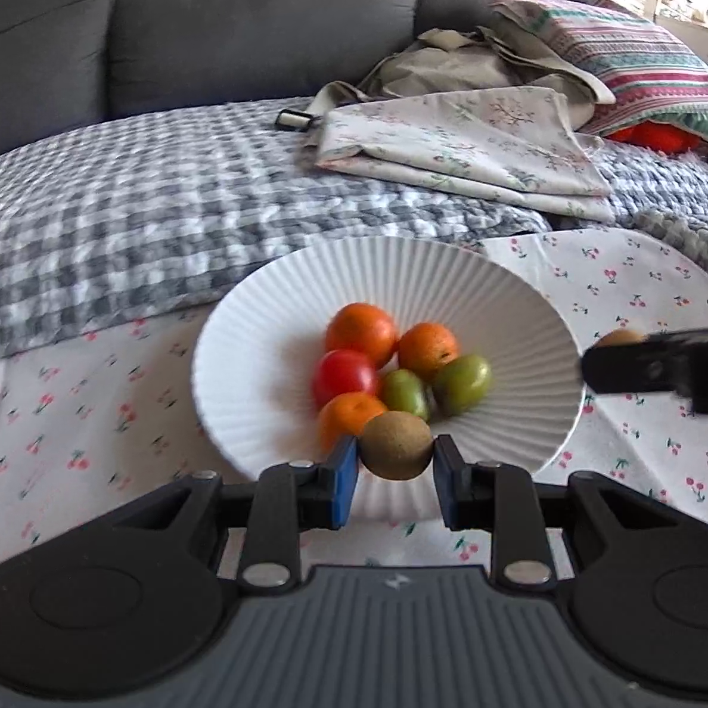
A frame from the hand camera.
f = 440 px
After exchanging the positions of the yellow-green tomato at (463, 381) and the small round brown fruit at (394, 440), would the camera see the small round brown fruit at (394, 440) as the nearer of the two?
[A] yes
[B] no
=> B
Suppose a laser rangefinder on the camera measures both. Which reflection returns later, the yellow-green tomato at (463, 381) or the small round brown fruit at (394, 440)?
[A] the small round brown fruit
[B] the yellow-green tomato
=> B
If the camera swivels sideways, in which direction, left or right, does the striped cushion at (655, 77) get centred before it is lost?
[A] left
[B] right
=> B
